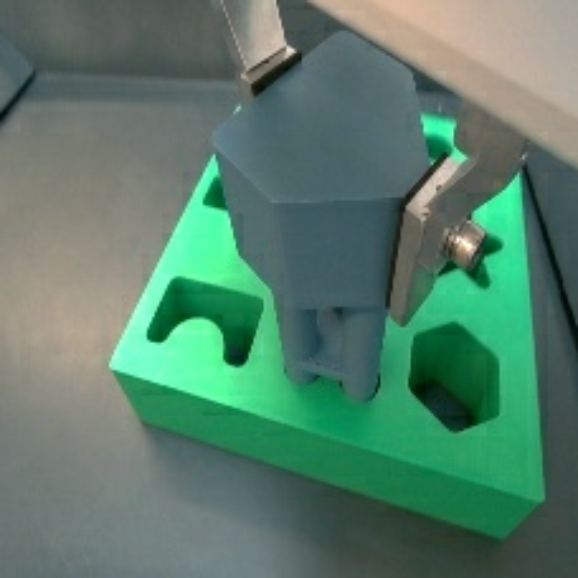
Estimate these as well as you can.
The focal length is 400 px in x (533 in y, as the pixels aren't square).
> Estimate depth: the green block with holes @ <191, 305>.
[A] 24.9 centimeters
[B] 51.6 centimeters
A
